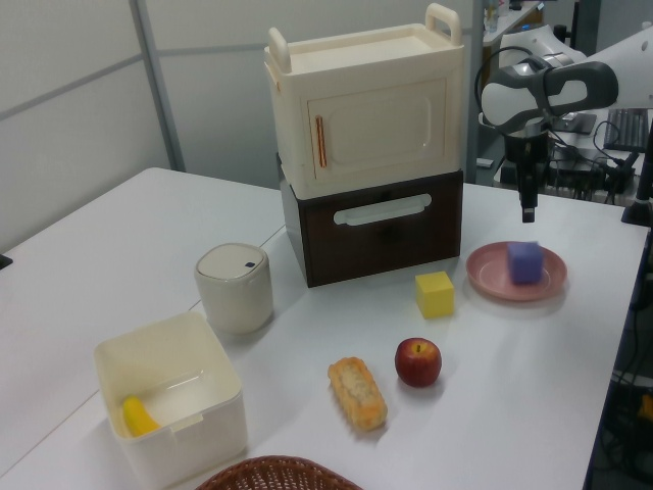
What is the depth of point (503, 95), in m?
0.937
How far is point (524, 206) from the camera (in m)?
1.127
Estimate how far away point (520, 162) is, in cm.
112.2
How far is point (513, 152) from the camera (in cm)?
112.1
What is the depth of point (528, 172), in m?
1.128
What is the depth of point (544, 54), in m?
0.987
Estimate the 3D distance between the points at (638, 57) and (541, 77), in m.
0.138
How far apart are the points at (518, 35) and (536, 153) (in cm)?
21.3
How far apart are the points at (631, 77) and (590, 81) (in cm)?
4.9
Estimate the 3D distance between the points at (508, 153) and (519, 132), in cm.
5.7
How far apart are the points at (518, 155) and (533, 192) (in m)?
0.071
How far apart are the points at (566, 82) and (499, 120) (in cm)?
14.6
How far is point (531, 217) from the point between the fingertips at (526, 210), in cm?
5.5
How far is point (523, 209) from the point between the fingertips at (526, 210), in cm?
5.6
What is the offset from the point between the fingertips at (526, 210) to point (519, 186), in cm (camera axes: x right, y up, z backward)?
-3.3, 4.2, 6.1
